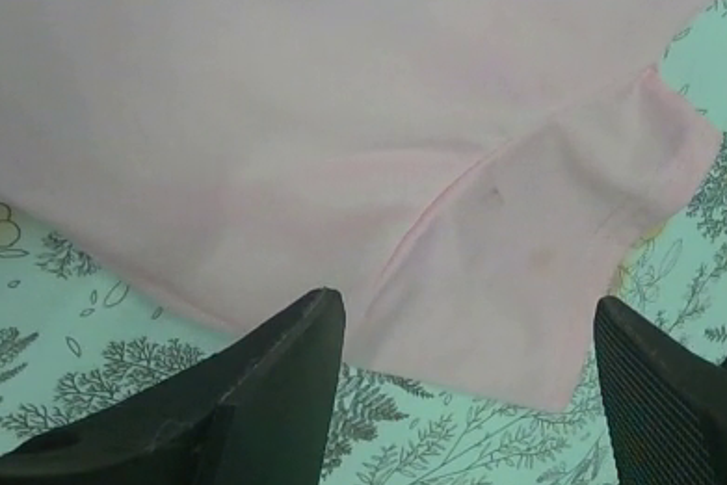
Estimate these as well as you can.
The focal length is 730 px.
**how far is the pink cloth at <382, 93> in front of gripper along the direction its pointing**
108 mm

**What's the lateral misalignment of the pink cloth at <382, 93> relative to the jaws?**
left 29 mm

